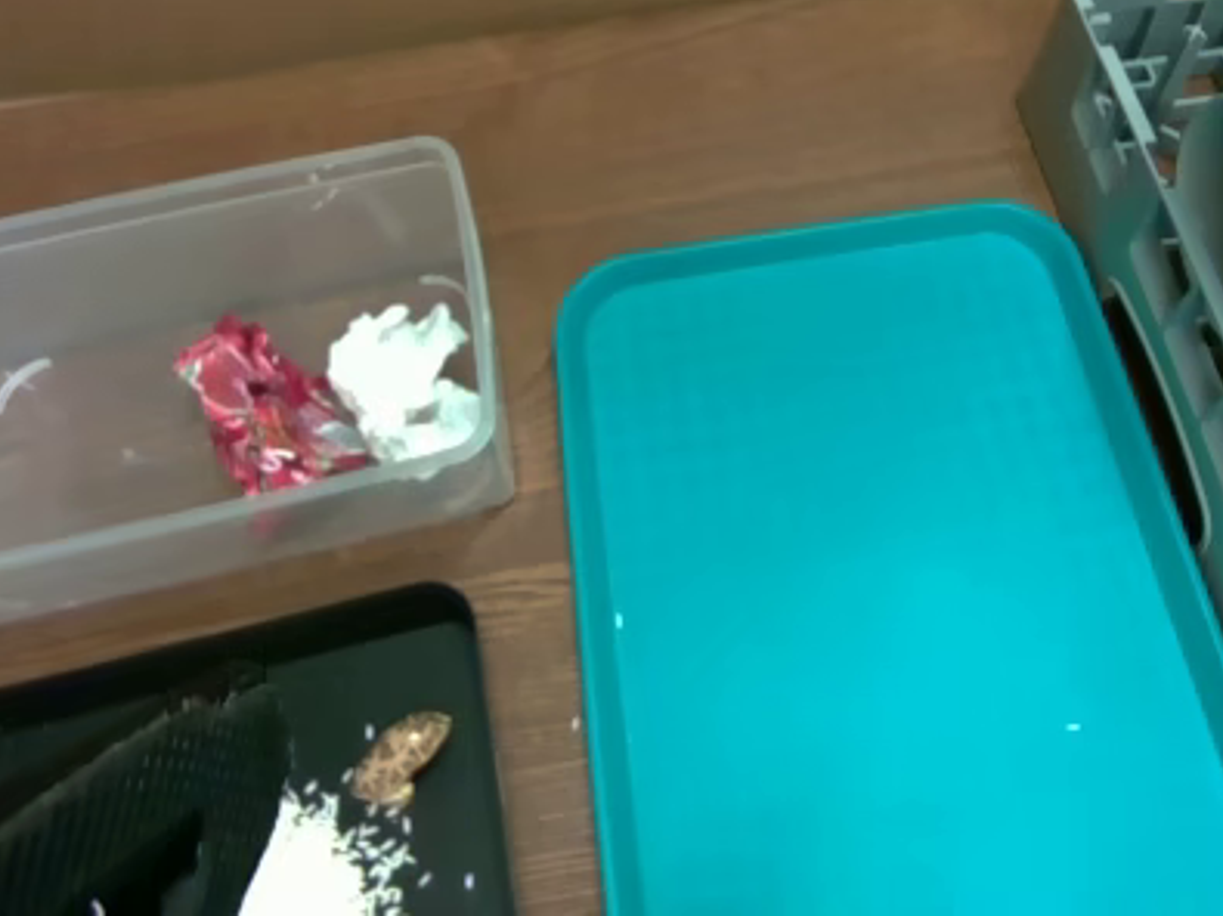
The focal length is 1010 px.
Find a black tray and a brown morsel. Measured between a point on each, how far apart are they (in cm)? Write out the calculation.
Black tray: pixel (441, 654), depth: about 49.2 cm
Brown morsel: pixel (400, 753), depth: about 45.0 cm
Offset across the image: about 3.3 cm
Depth offset = 49.2 - 45.0 = 4.2 cm
Total distance = sqrt(offset across the image^2 + depth offset^2) = sqrt(3.3^2 + 4.2^2) = 5.3 cm
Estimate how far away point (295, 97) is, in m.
0.668
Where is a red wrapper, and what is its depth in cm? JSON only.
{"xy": [252, 400], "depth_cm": 51.0}
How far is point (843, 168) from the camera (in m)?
0.630
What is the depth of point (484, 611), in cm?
50.6
